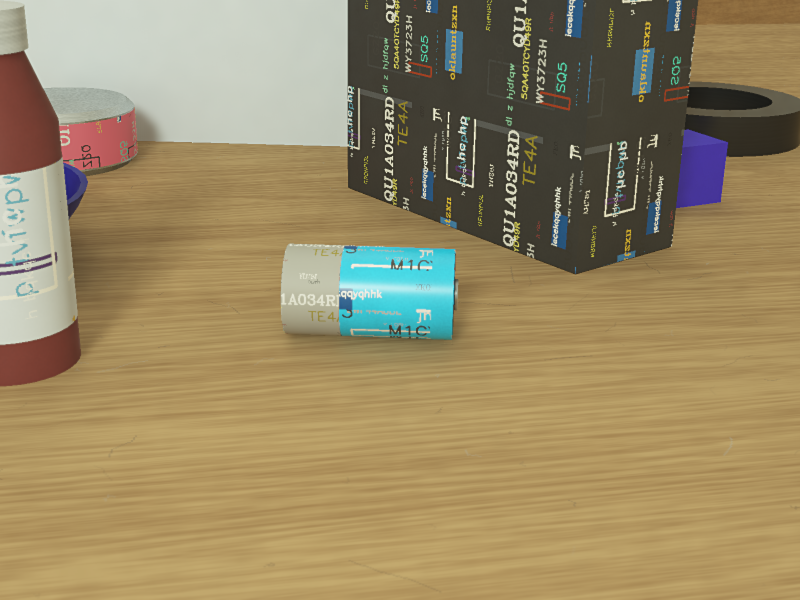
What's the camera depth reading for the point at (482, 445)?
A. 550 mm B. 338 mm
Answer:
B. 338 mm
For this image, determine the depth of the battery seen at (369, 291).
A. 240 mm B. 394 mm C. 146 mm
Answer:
B. 394 mm
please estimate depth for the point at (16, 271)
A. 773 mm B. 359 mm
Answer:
B. 359 mm
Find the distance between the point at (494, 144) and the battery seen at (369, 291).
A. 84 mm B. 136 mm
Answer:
B. 136 mm
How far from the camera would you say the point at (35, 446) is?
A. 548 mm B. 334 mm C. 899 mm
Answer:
B. 334 mm
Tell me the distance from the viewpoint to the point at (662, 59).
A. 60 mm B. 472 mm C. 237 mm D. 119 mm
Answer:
B. 472 mm
